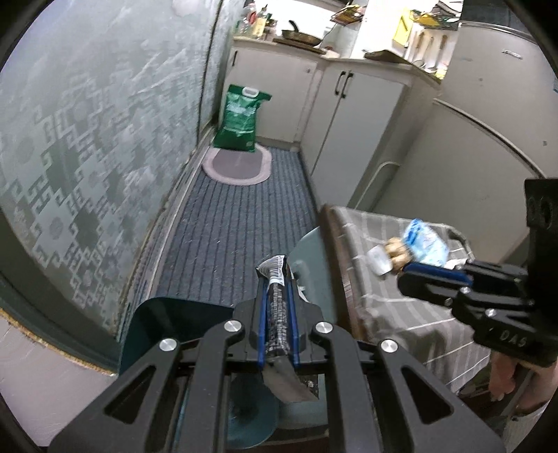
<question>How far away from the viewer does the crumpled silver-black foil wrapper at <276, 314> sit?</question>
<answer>Looking through the camera, the crumpled silver-black foil wrapper at <276, 314> is about 0.088 m away.</answer>
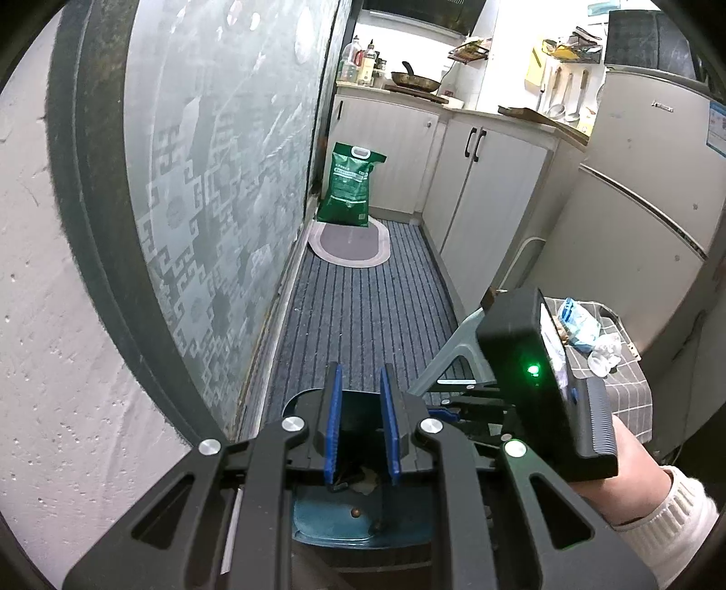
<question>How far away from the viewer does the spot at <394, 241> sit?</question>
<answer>Looking through the camera, the spot at <394, 241> is about 1.392 m away.</answer>
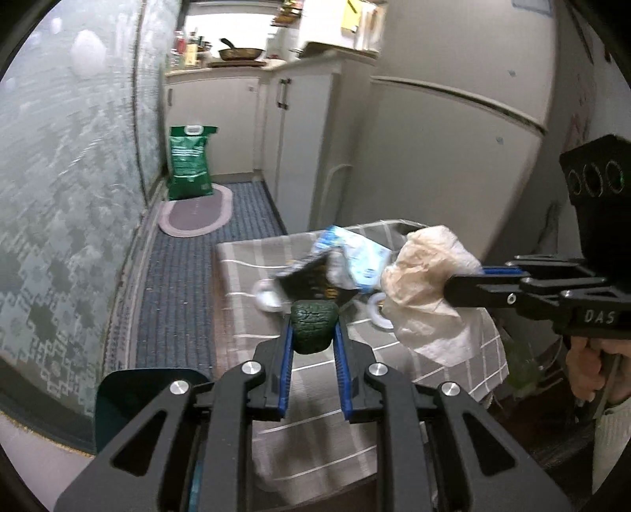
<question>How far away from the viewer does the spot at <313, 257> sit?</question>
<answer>Looking through the camera, the spot at <313, 257> is about 0.203 m away.</answer>
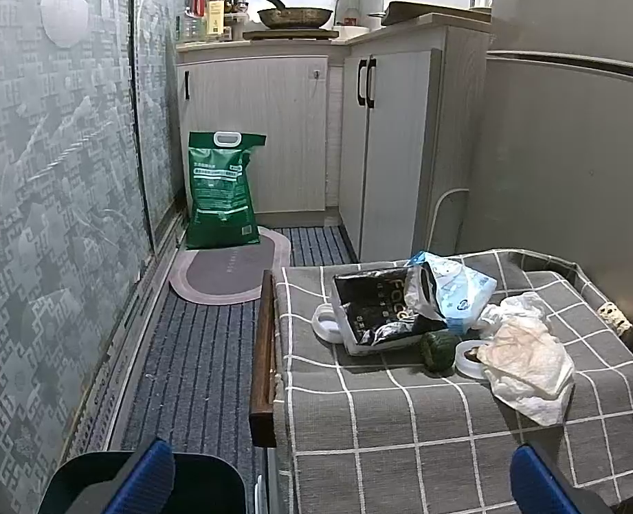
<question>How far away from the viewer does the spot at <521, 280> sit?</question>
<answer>Looking through the camera, the spot at <521, 280> is about 0.358 m away.</answer>
